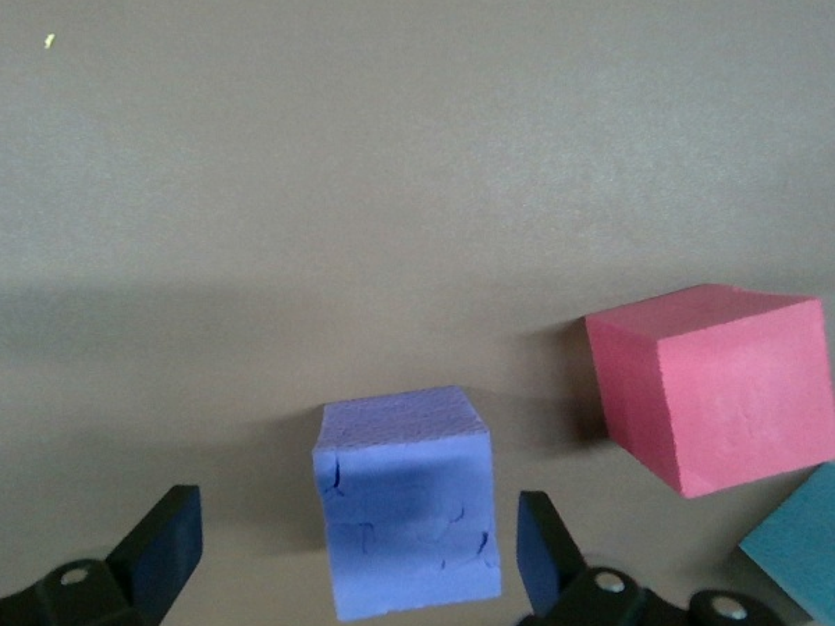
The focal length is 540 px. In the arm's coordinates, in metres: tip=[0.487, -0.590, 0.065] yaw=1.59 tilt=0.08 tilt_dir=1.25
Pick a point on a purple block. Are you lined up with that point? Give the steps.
Purple block: at (400, 461)
Where the gripper would land: (359, 499)
Gap right in the image ≈ 0.013 m
Gap up in the image ≈ 0.012 m
Image right, in the arm's axes = (cos(yaw), sin(yaw)) = (cos(1.59), sin(1.59)) = (-0.019, 1.000)
Image up, in the arm's axes = (-sin(yaw), cos(yaw)) = (-1.000, -0.019)
Move = gap right · image right + gap up · image up = 0.013 · (-0.019, 1.000) + 0.012 · (-1.000, -0.019) = (-0.012, 0.013) m
New position = tip + move = (0.487, -0.590) + (-0.012, 0.013) = (0.475, -0.577) m
Distance to move = √((-0.012)² + 0.013²) = 0.018 m
Lined up (within 0.02 m)? 0.018 < 0.02, so yes
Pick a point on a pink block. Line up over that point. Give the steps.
Pink block: at (713, 372)
Where the gripper would land: (359, 499)
Gap right in the image ≈ 0.118 m
Gap up in the image ≈ 0.039 m
Image right, in the arm's axes = (cos(yaw), sin(yaw)) = (cos(1.59), sin(1.59)) = (-0.019, 1.000)
Image up, in the arm's axes = (-sin(yaw), cos(yaw)) = (-1.000, -0.019)
Move = gap right · image right + gap up · image up = 0.118 · (-0.019, 1.000) + 0.039 · (-1.000, -0.019) = (-0.041, 0.117) m
New position = tip + move = (0.487, -0.590) + (-0.041, 0.117) = (0.446, -0.473) m
Distance to move = √((-0.041)² + 0.117²) = 0.124 m
Lined up already (within 0.02 m)? 0.124 ≥ 0.02, so no
